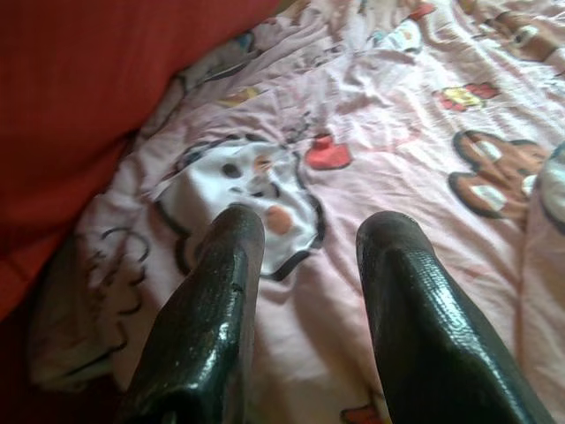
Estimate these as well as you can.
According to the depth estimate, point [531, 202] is 30.8cm from the camera.
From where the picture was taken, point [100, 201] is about 33.8cm away.
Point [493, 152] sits 40.5cm from the camera.
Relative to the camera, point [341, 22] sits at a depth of 61.2cm.
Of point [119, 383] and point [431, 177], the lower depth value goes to point [119, 383].
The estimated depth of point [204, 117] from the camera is 41.6cm.
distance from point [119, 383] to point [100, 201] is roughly 16.4cm
